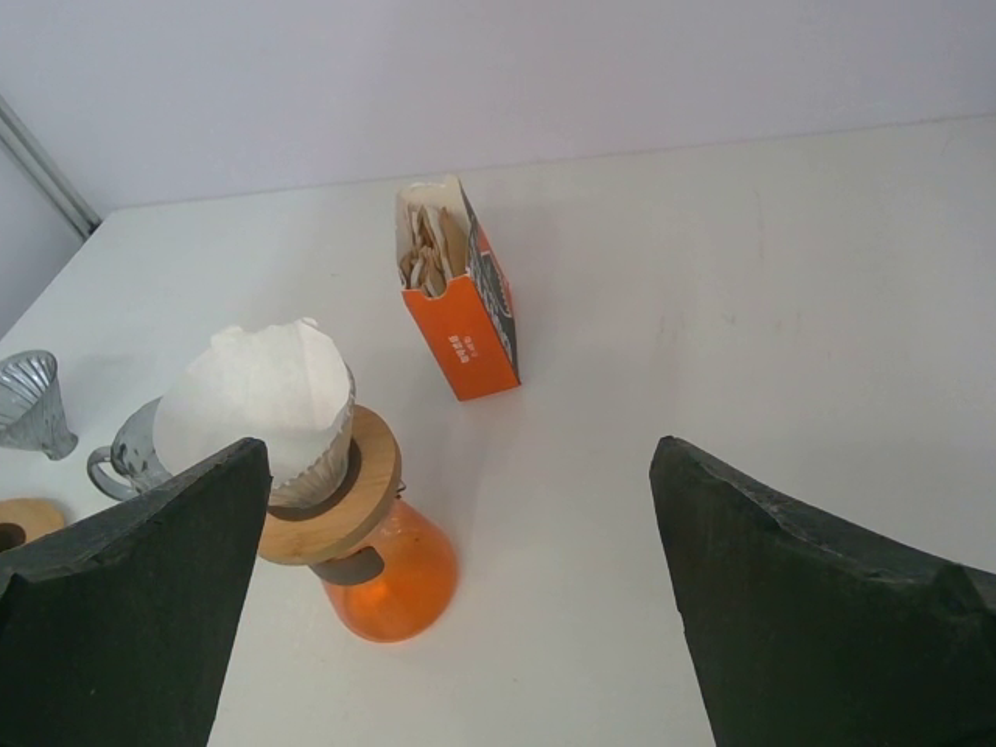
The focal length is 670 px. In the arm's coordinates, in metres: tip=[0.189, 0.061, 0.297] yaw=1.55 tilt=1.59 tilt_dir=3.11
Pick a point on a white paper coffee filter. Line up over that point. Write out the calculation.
White paper coffee filter: pixel (262, 389)
Where the gripper would land: (602, 740)
Offset right in the image ≈ -0.135 m
Offset up in the image ≈ 0.130 m
Image right, in the arm's axes = (cos(yaw), sin(yaw)) = (cos(1.55), sin(1.55)) = (0.021, 1.000)
Image up, in the arm's axes = (-sin(yaw), cos(yaw)) = (-1.000, 0.021)
Move = offset right * image right + offset up * image up = -0.135 * (0.021, 1.000) + 0.130 * (-1.000, 0.021) = (-0.133, -0.132) m
New position = tip + move = (0.189, 0.061) + (-0.133, -0.132) = (0.056, -0.071) m
Length of the move = sqrt((-0.133)^2 + (-0.132)^2) = 0.187 m
Lined up before moving (within 0.02 m)? 0.187 >= 0.02, so no
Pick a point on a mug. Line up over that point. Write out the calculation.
Mug: pixel (129, 455)
Where the gripper would land: (602, 740)
Offset right in the image ≈ -0.323 m
Offset up in the image ≈ 0.197 m
Image right, in the arm's axes = (cos(yaw), sin(yaw)) = (cos(1.55), sin(1.55)) = (0.021, 1.000)
Image up, in the arm's axes = (-sin(yaw), cos(yaw)) = (-1.000, 0.021)
Move = offset right * image right + offset up * image up = -0.323 * (0.021, 1.000) + 0.197 * (-1.000, 0.021) = (-0.204, -0.319) m
New position = tip + move = (0.189, 0.061) + (-0.204, -0.319) = (-0.015, -0.258) m
Length of the move = sqrt((-0.204)^2 + (-0.319)^2) = 0.379 m
Lined up before moving (within 0.02 m)? 0.379 >= 0.02, so no
